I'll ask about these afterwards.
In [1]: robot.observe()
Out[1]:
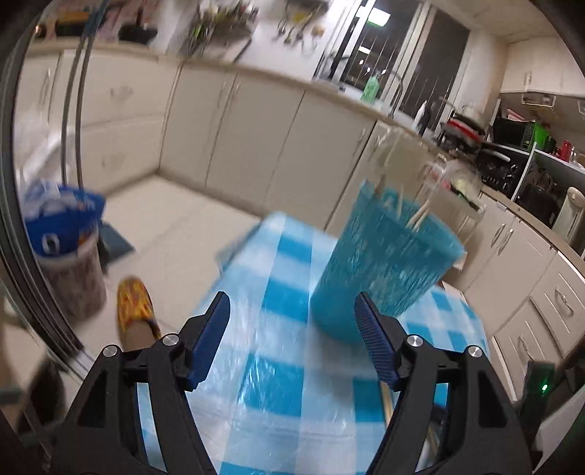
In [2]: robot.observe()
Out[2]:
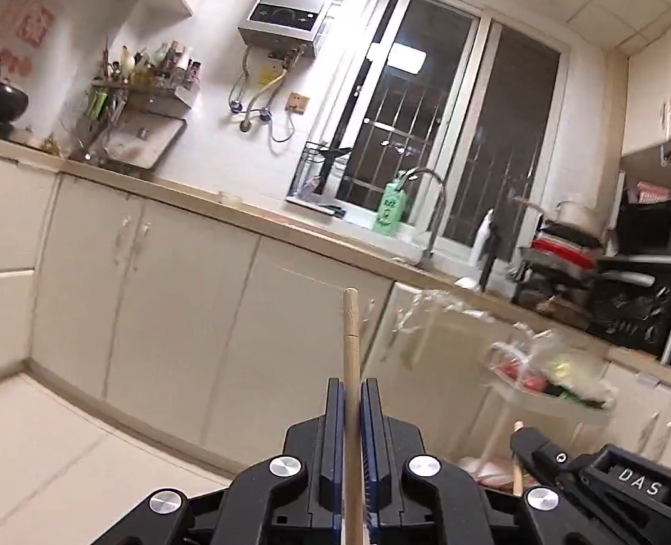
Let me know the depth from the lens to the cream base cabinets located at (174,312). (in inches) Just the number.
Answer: 40.9
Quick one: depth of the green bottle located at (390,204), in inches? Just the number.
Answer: 62.9
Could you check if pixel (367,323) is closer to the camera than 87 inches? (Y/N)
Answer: Y
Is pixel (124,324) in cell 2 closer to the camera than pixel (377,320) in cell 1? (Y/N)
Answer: N
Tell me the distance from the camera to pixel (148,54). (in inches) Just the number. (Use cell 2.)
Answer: 57.3
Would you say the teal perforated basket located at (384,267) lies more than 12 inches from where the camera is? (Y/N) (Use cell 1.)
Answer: N
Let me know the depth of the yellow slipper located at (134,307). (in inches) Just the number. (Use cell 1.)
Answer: 17.8
